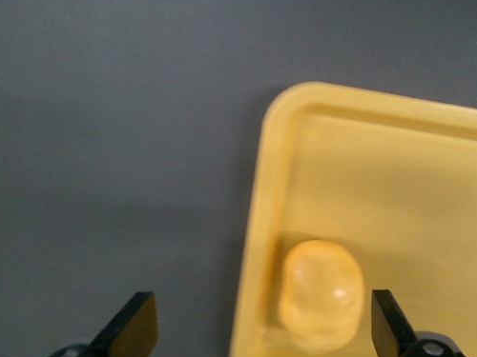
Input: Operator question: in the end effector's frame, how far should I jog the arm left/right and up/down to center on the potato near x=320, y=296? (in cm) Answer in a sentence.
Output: Move the gripper 3.3 centimeters right and 3.6 centimeters down.
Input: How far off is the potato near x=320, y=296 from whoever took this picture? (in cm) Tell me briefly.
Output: Roughly 27.0 centimeters.
